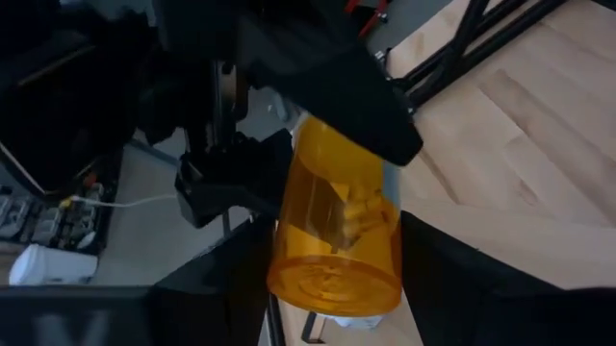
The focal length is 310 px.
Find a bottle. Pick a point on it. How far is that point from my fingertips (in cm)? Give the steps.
Where the fingertips would meet: pixel (339, 230), depth ~ 11.0 cm
Bottle: pixel (334, 275), depth ~ 7.8 cm
Ahead = object depth - fingertip depth = 7.8 - 11.0 = -3.2 cm
Right of the fingertips ~ -0.4 cm
Down from the fingertips ~ 0.6 cm
Distance = sqrt(ahead**2 + right**2 + down**2) = sqrt((-3.2)**2 + (-0.4)**2 + 0.6**2) = 3.3 cm
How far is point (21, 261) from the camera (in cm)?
315.4
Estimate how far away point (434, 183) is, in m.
0.521
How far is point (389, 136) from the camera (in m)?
0.083
